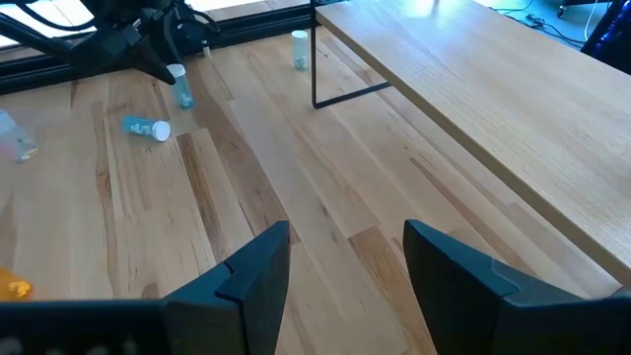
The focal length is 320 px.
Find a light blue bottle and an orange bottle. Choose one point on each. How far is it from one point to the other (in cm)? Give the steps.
Light blue bottle: at (139, 126), depth ≈ 43.9 cm
Orange bottle: at (16, 289), depth ≈ 29.0 cm
Offset in the image plane ≈ 17.5 cm
Depth offset = 43.9 − 29.0 = 14.9 cm
Total distance = √(offset in the image plane² + depth offset²) = √(17.5² + 14.9²) = 23.0 cm
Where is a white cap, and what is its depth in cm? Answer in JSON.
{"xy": [161, 129], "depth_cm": 43.3}
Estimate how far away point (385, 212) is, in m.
0.368
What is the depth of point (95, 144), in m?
0.433
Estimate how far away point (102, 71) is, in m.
0.544
